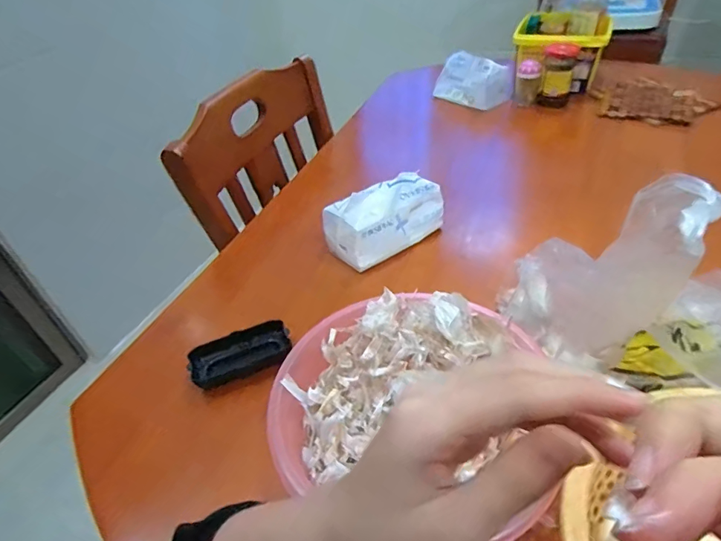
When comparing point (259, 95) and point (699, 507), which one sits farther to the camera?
point (259, 95)

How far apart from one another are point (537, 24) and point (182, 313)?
1.01 meters

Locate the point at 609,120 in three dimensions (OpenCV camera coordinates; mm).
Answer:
(501, -301, 905)

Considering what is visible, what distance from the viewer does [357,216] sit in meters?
0.62

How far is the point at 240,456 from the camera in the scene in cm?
44.4

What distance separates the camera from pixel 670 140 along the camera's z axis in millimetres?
804

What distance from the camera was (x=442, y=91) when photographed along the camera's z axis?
107.5cm

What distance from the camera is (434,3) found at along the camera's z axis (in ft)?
6.32

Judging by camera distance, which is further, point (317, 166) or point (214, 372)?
point (317, 166)

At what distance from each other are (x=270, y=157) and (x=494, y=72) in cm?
51.5

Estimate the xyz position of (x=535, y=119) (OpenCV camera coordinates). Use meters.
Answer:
(0.374, -0.323, 0.961)

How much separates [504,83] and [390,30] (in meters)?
1.25

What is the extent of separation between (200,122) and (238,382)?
43.5 cm

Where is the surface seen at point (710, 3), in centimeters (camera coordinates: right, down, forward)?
(125.7, -96.0, 161.8)

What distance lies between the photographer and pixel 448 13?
6.330 feet

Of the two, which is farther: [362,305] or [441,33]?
[441,33]

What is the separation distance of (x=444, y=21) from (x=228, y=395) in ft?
6.54

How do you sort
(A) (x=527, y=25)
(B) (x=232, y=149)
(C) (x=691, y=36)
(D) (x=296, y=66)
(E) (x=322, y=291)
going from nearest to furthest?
1. (E) (x=322, y=291)
2. (B) (x=232, y=149)
3. (D) (x=296, y=66)
4. (A) (x=527, y=25)
5. (C) (x=691, y=36)

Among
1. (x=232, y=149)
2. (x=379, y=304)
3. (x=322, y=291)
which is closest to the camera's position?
(x=379, y=304)

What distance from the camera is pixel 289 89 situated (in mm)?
911

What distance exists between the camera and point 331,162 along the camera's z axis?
3.186 ft

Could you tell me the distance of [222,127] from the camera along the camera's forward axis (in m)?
0.76

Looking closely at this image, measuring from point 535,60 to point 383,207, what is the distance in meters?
0.61
